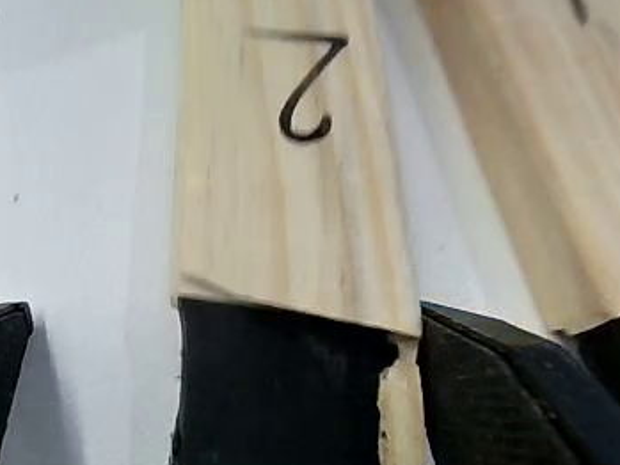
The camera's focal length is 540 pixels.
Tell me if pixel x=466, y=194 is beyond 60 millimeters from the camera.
Yes.
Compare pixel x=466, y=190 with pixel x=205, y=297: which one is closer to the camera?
Pixel x=205, y=297.
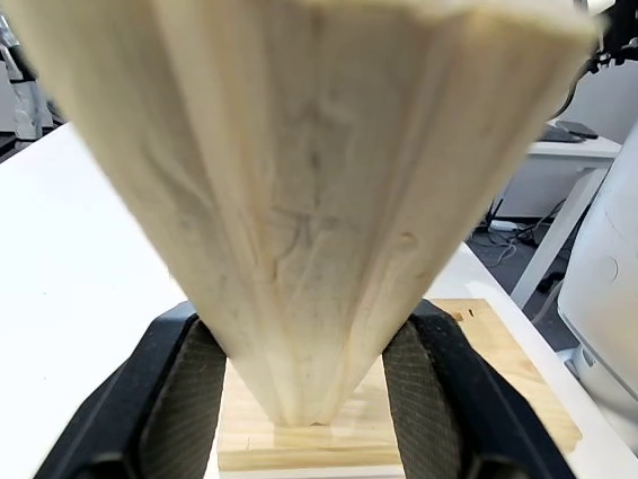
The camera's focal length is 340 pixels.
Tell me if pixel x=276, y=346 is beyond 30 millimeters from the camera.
Yes.
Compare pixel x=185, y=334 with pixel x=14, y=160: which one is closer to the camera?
Pixel x=185, y=334.
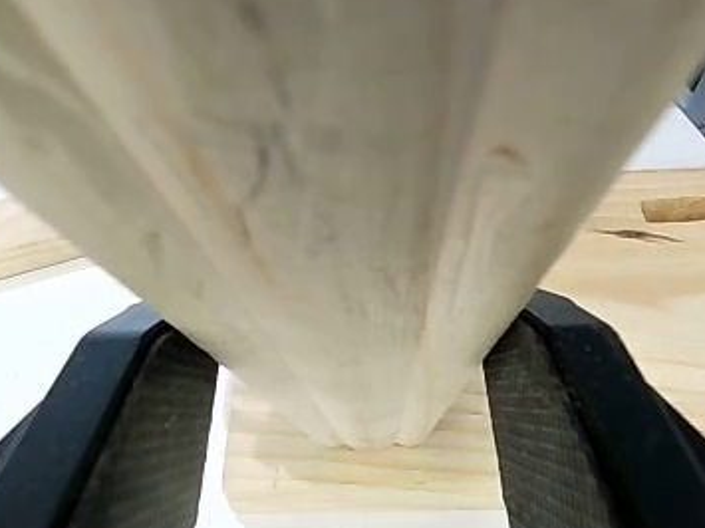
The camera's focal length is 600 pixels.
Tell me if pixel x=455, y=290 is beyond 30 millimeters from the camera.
Yes.
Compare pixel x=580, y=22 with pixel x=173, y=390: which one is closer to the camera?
Pixel x=580, y=22.
